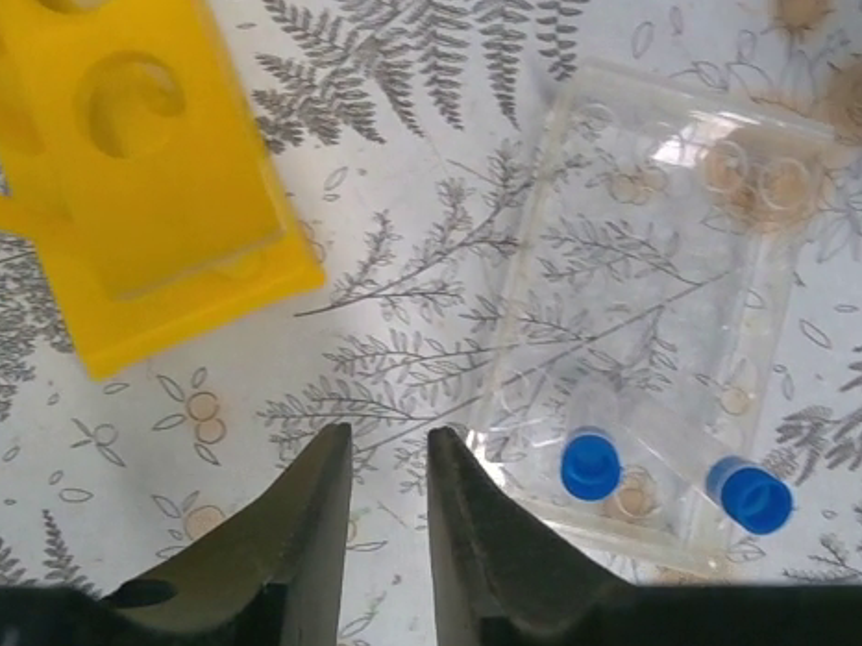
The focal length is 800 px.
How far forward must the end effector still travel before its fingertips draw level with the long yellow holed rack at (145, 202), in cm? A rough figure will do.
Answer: 4
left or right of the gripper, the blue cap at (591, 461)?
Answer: right
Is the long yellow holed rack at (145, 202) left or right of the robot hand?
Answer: left
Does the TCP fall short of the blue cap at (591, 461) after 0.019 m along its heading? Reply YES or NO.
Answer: NO
